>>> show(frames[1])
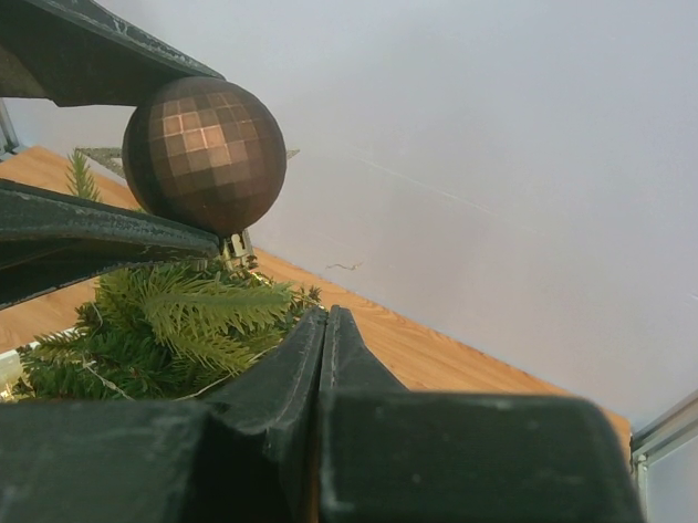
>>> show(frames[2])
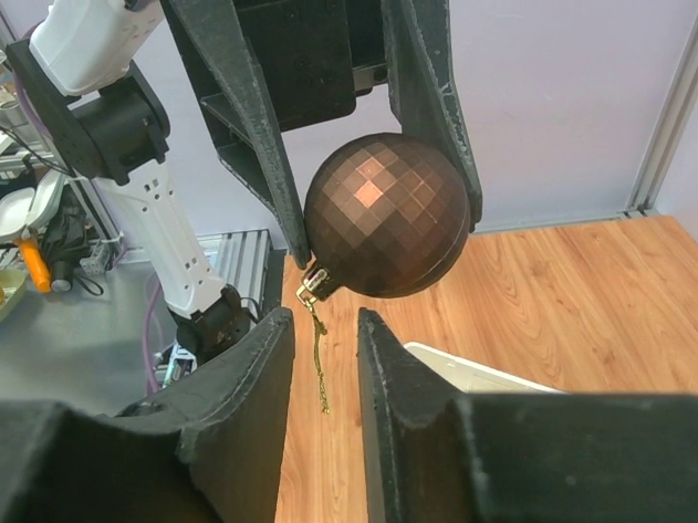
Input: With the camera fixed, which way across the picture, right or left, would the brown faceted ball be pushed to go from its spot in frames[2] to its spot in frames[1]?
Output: left
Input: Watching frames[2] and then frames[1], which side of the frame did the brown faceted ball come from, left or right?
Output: right
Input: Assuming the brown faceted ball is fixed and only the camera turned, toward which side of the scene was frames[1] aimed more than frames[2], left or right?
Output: right
